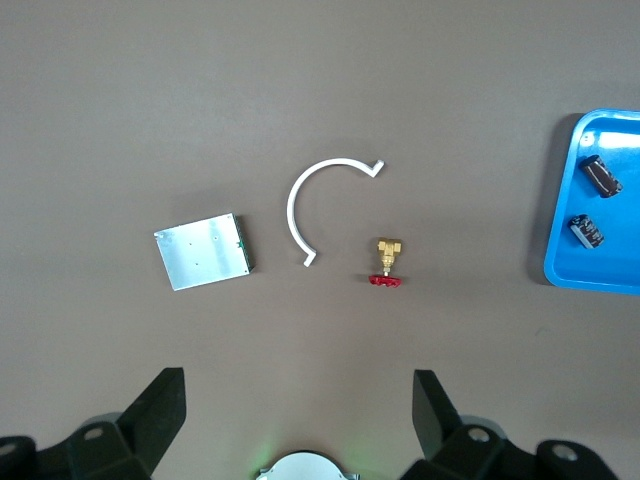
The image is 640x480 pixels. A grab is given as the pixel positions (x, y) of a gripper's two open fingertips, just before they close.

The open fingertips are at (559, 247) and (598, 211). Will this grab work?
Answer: Yes

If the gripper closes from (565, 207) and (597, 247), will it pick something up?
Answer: Yes

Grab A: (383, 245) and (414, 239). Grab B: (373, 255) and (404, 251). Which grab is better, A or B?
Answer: B

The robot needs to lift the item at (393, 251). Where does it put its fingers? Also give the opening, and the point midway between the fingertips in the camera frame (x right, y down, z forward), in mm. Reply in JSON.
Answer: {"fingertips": [[373, 259], [398, 260]], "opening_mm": 41, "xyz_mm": [100, 25, 622]}

